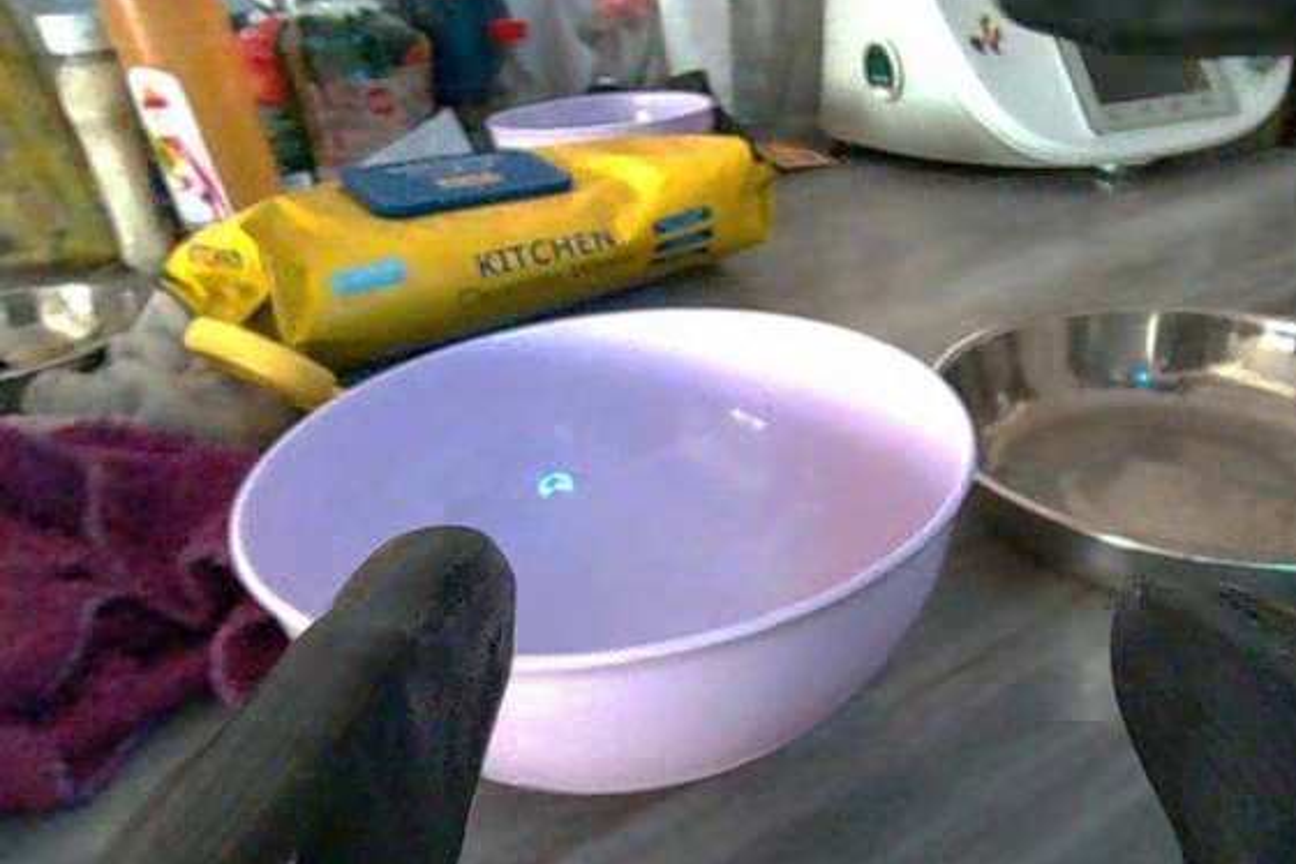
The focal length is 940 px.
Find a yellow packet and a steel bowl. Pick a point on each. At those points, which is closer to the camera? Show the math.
Yellow packet: pixel (361, 287), depth ≈ 34.5 cm
Steel bowl: pixel (1260, 449), depth ≈ 27.4 cm
Depths: 27.4 < 34.5
Closer: steel bowl
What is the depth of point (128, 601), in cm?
21.6
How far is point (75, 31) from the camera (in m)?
0.471
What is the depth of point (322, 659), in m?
0.068
